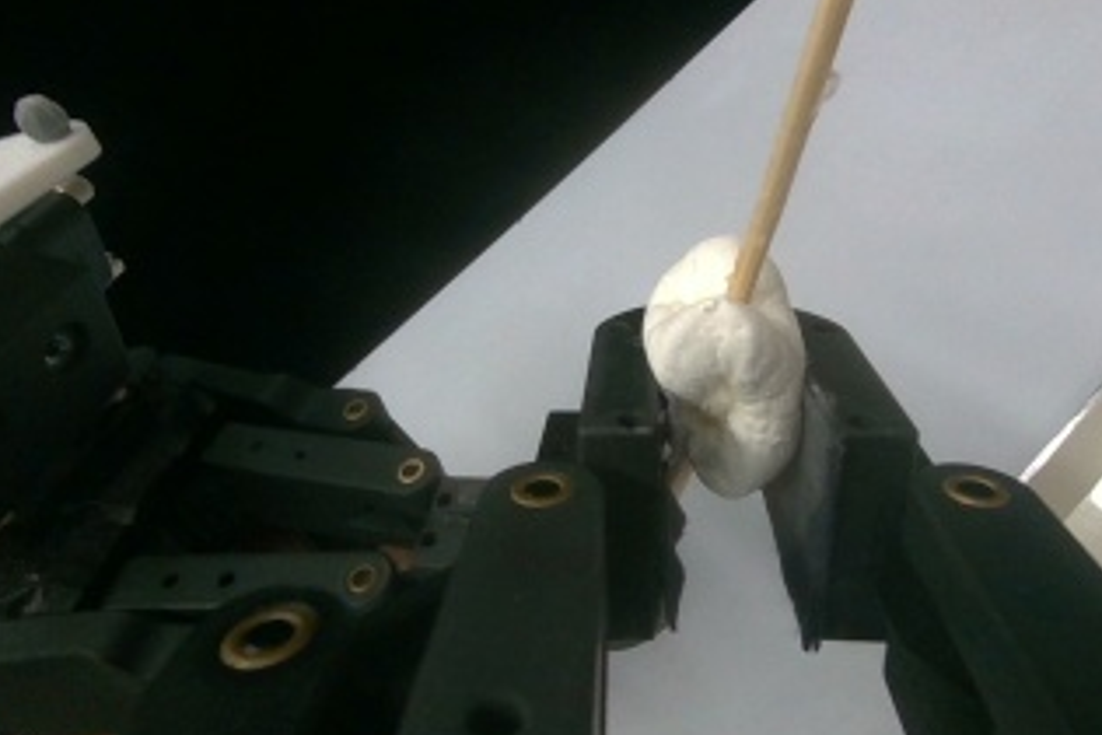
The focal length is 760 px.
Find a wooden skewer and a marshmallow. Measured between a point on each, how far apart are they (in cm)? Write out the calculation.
Wooden skewer: pixel (746, 267), depth ≈ 8.0 cm
Marshmallow: pixel (725, 348), depth ≈ 8.1 cm
Difference across the image ≈ 0.9 cm
Depth difference = 8.1 - 8.0 = 0.1 cm
Total distance = sqrt(difference across the image^2 + depth difference^2) = sqrt(0.9^2 + 0.1^2) = 0.9 cm
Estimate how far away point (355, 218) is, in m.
0.780
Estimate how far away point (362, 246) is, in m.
0.795
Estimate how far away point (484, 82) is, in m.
0.773
